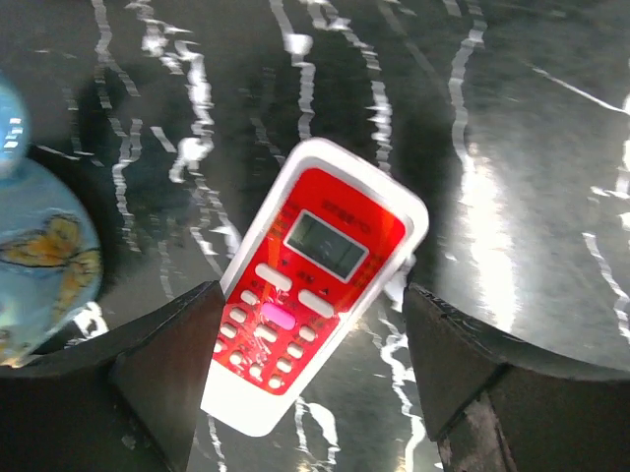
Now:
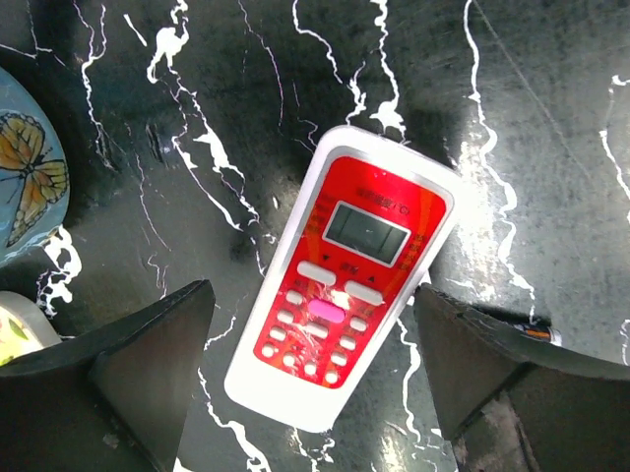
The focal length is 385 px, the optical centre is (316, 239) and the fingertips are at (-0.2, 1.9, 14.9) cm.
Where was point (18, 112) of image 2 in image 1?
[60, 210]
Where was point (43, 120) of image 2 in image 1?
[80, 215]
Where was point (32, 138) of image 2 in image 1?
[70, 233]
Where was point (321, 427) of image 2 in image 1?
out of view
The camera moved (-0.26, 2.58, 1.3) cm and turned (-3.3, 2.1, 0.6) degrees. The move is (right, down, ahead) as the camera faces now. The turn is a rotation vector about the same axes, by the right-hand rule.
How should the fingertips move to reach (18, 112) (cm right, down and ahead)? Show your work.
In image 1: (60, 210)
Lens distortion: small
Corrected for the turn = (60, 210) rotated by (3.3, -2.1, -0.6) degrees = (37, 189)
Shift in y = 189 - 112 = 77 px
Pixels from centre = 189 - 239 = -50 px
Depth = (focal length * move down - pixels from centre * move ahead) / shift = (385 * 2.58 - (-50) * 1.3) / 77 = (993.3 - (-65)) / 77 = 1058.3 / 77 = 13.7 cm
Right of the camera = (x - centre x) * depth / focal length = (18 - 316) * 13.7 / 385 = -10.6 cm
Down from the camera = (y - centre y) * depth / focal length = (112 - 239) * 13.7 / 385 = -4.5 cm
From the fingertips = (right, down, depth) - fingertips = (-10.6, -4.5, 13.7) - (-0.2, 1.9, 14.9) = (-10.4, -6.4, -1.2) cm
Would the fingertips close on that exact spot? no
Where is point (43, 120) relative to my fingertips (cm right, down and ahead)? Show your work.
In image 1: (80, 215)
Lens distortion: small
Corrected for the turn = (80, 215) rotated by (3.3, -2.1, -0.6) degrees = (58, 194)
Shift in y = 194 - 120 = 74 px
Pixels from centre = 194 - 239 = -45 px
Depth = (focal length * move down - pixels from centre * move ahead) / shift = (385 * 2.58 - (-45) * 1.3) / 74 = (993.3 - (-58.5)) / 74 = 1051.8 / 74 = 14.2 cm
Right of the camera ≈ -10.2 cm
Down from the camera ≈ -4.5 cm
From the fingertips = (right, down, depth) - fingertips = (-10.2, -4.5, 14.2) - (-0.2, 1.9, 14.9) = (-10.0, -6.4, -0.7) cm
Would the fingertips close on that exact spot? no
